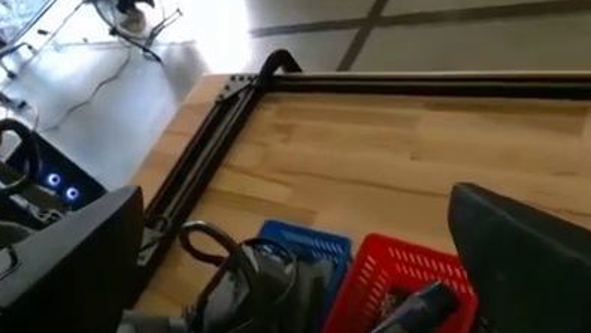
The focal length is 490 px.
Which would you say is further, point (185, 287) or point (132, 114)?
point (132, 114)

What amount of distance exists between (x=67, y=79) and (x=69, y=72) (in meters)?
0.119

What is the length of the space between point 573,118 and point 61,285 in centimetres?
53.6

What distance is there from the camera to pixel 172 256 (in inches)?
26.21

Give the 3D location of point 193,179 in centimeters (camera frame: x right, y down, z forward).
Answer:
(-15.2, 1.9, 71.4)

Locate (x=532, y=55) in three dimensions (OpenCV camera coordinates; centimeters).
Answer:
(76.0, -35.8, 159.6)

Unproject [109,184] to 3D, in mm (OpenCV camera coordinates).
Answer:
(-938, 90, 2404)

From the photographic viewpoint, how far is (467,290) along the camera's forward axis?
432mm

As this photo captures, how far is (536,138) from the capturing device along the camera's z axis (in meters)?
0.510

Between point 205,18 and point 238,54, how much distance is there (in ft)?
2.035

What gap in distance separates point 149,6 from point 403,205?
9.948 feet

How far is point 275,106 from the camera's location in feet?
2.452

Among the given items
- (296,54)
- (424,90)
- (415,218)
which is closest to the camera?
(415,218)

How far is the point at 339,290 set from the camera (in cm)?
45.9

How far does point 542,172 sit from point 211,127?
472 mm

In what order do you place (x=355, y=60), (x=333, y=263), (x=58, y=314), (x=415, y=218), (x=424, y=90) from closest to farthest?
(x=58, y=314), (x=333, y=263), (x=415, y=218), (x=424, y=90), (x=355, y=60)

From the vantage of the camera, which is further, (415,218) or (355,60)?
(355,60)

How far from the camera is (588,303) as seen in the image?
7.4cm

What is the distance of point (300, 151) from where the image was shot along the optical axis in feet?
2.179

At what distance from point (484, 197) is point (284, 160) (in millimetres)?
572

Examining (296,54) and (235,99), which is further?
(296,54)

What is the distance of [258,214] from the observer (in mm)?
634

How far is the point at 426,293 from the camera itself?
401 millimetres
